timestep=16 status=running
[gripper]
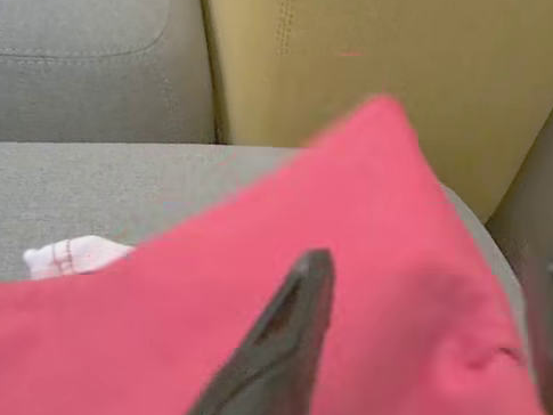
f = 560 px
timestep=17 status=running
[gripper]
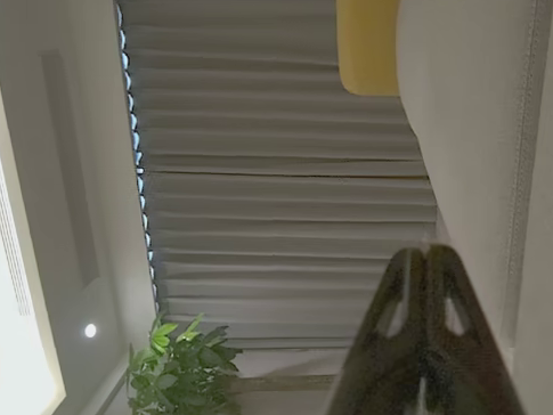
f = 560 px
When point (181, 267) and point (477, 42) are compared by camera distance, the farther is point (181, 267).
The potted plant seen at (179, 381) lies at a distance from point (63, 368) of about 0.806 m.
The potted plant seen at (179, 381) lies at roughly 3.583 m from the camera.
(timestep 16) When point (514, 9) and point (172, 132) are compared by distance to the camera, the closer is point (514, 9).
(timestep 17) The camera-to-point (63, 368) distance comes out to 3.906 m.
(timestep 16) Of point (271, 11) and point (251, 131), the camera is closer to point (271, 11).
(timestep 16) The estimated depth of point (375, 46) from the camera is 0.420 m.
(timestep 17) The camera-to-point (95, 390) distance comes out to 4.271 m.
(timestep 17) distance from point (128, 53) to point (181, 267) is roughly 1.490 m
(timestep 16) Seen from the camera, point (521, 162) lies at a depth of 0.543 m.
